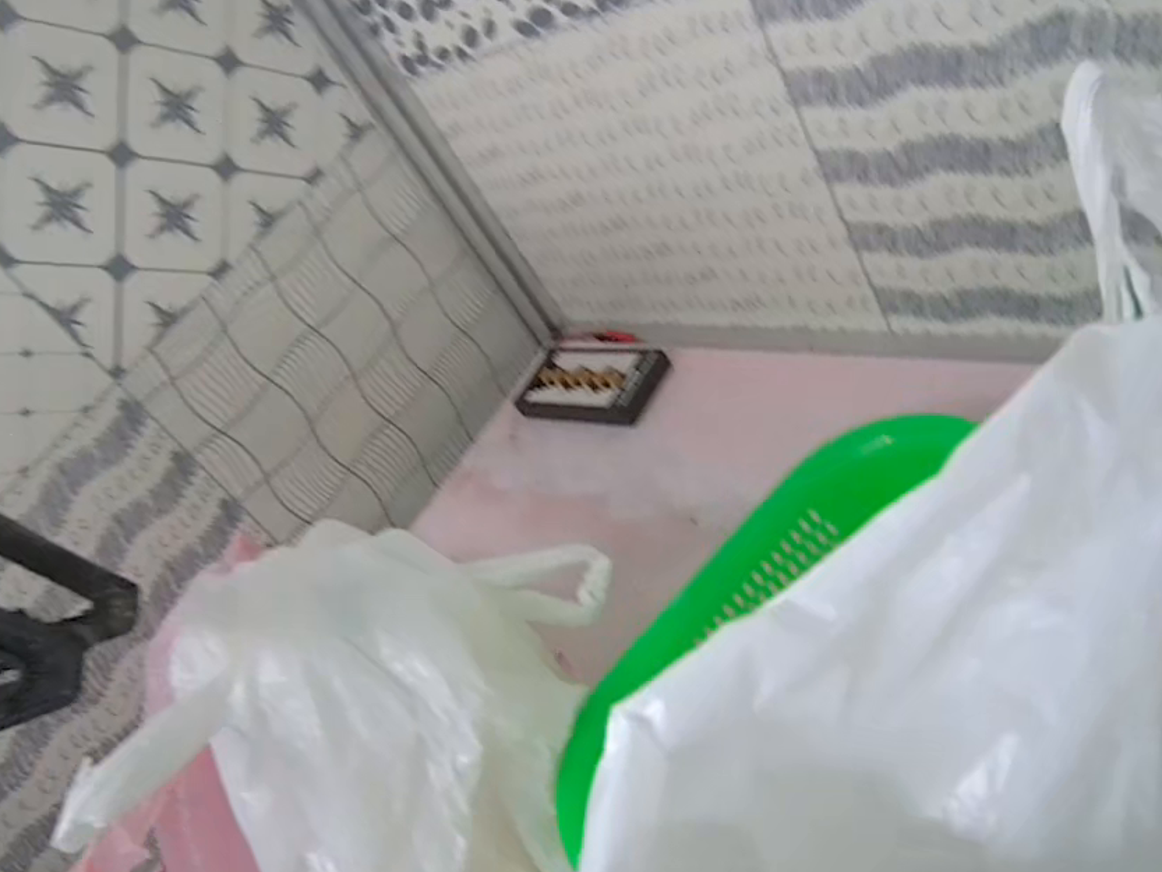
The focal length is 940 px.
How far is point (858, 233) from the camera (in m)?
0.644
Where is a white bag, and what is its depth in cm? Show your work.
Pixel: (375, 699)
Endpoints: (173, 626), (551, 802)
Span in the image = √((551 - 173)² + (802 - 626)²) = 417 px
Real span ≈ 18.4 cm
Distance = focal length × real span / span in the image = 940 × 18.4 / 417 = 41.5 cm
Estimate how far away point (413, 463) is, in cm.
91.1
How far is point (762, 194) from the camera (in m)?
0.673
